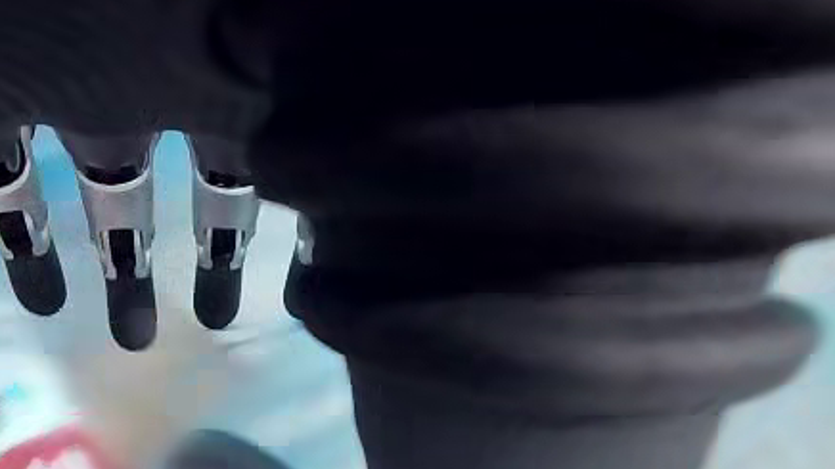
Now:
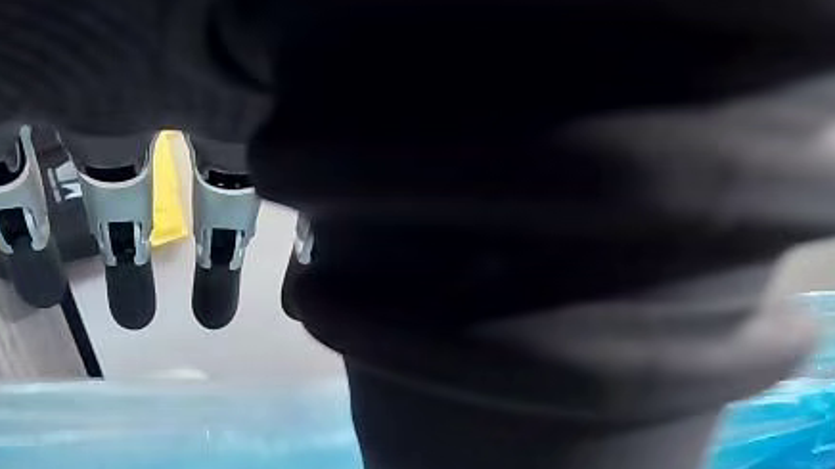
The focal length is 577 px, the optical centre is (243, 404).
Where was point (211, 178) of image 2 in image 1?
on the gripper
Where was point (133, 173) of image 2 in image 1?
on the gripper
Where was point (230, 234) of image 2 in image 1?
on the gripper
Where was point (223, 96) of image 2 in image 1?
on the gripper
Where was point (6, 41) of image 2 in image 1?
on the gripper
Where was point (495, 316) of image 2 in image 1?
on the gripper
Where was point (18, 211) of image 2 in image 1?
on the gripper
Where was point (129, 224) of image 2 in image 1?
on the gripper
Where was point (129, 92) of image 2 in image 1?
on the gripper
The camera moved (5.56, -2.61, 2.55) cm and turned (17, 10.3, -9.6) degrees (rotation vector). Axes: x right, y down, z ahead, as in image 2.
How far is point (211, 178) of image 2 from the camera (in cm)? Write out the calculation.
Same point in image 1: it moves with the camera, so can't triangulate
Estimated depth: about 14.1 cm
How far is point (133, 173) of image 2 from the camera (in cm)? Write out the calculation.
Same point in image 1: it moves with the camera, so can't triangulate
Estimated depth: about 14.5 cm
